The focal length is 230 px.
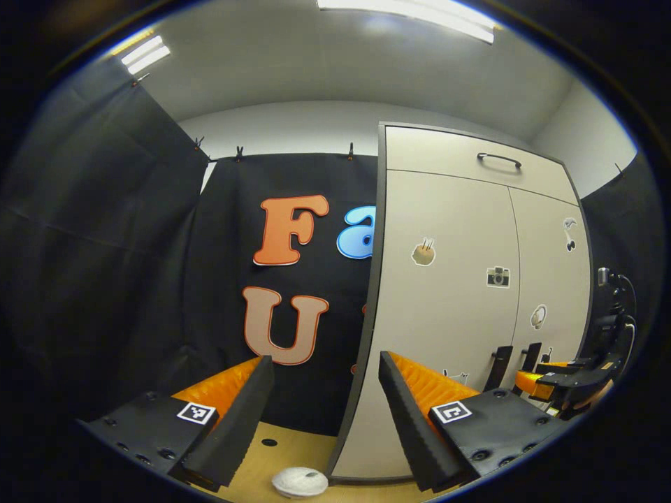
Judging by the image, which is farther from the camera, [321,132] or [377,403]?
[321,132]

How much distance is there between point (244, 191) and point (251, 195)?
54 mm

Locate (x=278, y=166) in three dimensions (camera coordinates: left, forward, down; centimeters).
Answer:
(26.5, 96.3, -45.7)

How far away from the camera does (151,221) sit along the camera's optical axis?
1.806 ft

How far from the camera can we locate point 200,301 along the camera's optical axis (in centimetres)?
71.1

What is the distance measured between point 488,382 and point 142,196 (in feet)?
3.31

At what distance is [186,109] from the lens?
85.46 inches

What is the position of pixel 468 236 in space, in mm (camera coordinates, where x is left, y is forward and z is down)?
(-229, 335, -30)

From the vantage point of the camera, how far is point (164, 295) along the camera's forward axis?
58.7cm

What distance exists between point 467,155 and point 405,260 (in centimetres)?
32.1

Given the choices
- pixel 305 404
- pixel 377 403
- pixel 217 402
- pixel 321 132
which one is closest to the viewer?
pixel 217 402

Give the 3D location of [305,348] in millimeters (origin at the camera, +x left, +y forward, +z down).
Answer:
(100, 705, 385)

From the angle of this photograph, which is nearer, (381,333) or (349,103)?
(381,333)

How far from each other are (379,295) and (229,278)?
0.67 m

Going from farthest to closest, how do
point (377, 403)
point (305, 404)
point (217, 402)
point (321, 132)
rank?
point (321, 132)
point (305, 404)
point (377, 403)
point (217, 402)

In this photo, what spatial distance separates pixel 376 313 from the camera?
0.33 metres

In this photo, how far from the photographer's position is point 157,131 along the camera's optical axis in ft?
1.64

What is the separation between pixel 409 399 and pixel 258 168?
1.12m

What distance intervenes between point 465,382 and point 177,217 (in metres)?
0.99

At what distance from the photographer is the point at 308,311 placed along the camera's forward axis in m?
0.74

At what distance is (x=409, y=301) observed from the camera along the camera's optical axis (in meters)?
0.32

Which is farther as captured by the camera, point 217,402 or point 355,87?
point 355,87

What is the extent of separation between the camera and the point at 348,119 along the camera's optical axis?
6.394 feet
